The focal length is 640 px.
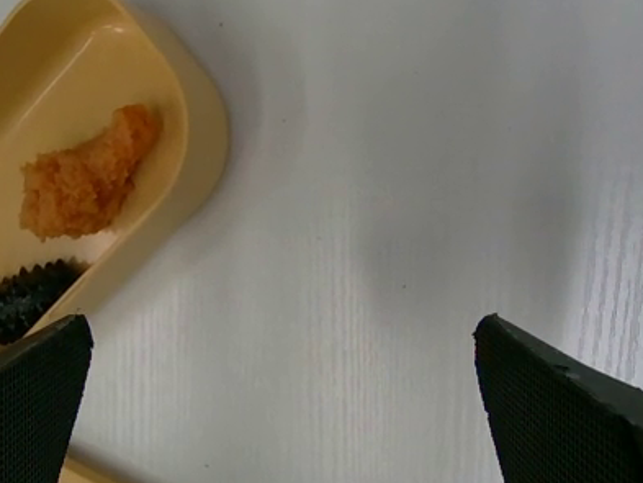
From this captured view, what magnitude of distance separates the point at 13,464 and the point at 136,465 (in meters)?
0.205

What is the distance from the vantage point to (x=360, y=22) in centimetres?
25.0

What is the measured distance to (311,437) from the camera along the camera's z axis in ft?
0.882

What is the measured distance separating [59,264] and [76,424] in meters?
0.079

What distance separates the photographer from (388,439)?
0.259m

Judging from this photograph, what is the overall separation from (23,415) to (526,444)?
91mm

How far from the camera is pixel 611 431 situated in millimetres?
90

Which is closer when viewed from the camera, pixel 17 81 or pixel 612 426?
pixel 612 426

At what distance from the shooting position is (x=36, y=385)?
116 millimetres

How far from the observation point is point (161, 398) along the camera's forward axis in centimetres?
28.9

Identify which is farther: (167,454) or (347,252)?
(167,454)

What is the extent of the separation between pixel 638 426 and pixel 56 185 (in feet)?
0.789

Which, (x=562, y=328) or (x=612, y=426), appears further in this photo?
(x=562, y=328)

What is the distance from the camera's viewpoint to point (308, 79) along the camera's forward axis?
0.846ft

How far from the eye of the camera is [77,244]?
0.961ft

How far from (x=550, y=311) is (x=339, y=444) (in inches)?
3.94

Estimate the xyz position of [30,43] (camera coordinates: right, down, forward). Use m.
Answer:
(-0.123, -0.084, 0.264)

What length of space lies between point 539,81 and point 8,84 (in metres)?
0.220

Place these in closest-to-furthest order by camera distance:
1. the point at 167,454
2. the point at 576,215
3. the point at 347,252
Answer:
1. the point at 576,215
2. the point at 347,252
3. the point at 167,454

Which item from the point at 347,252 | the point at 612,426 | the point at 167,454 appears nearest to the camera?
the point at 612,426

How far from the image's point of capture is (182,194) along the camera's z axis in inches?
9.61

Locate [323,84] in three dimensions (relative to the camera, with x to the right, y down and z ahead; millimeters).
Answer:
(0, -63, 256)

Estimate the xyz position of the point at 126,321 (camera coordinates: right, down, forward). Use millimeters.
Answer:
(-90, 37, 291)
